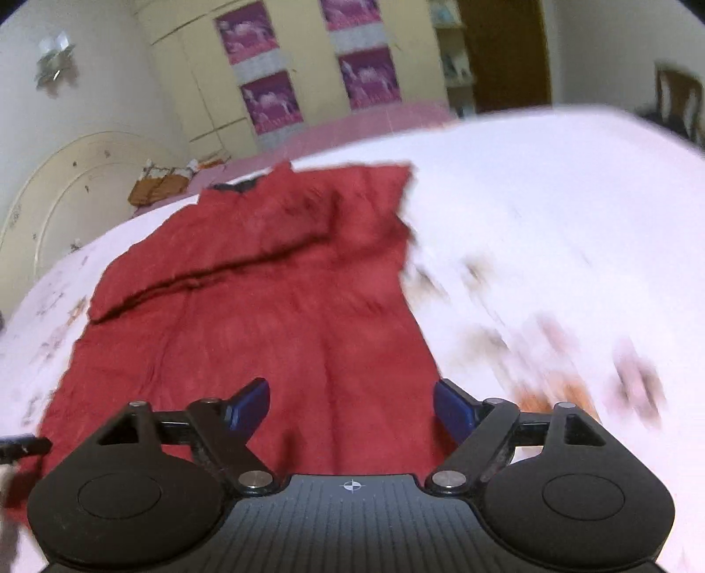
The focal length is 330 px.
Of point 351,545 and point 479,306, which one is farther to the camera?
point 479,306

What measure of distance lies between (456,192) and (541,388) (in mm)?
286

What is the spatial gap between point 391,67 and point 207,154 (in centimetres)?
155.4

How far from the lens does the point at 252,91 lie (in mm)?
1957

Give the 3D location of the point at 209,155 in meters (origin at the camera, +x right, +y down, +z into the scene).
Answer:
(-1.139, -1.186, 2.243)

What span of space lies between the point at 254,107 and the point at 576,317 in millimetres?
2522

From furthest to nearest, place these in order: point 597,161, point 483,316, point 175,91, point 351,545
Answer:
point 175,91, point 597,161, point 483,316, point 351,545

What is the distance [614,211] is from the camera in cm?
28.9

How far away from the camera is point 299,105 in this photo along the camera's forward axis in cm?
206.9

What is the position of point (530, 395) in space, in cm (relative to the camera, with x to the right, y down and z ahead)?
(11.3, 5.8, 18.5)

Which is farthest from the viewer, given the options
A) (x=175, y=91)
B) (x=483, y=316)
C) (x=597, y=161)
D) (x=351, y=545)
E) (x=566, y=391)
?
(x=175, y=91)

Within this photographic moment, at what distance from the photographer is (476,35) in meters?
1.858

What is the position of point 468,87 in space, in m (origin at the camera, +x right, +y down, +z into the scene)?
(0.956, -1.825, 2.201)

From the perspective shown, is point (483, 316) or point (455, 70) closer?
point (483, 316)

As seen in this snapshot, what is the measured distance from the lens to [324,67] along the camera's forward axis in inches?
73.44

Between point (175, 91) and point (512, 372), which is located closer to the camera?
point (512, 372)

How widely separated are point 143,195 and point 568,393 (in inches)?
82.25

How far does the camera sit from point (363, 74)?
6.265 ft

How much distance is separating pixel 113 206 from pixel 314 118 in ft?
4.983

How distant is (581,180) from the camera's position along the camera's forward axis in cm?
35.1

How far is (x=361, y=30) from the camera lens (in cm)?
166.4

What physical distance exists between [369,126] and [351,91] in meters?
0.722

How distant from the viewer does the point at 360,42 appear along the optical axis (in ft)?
5.688
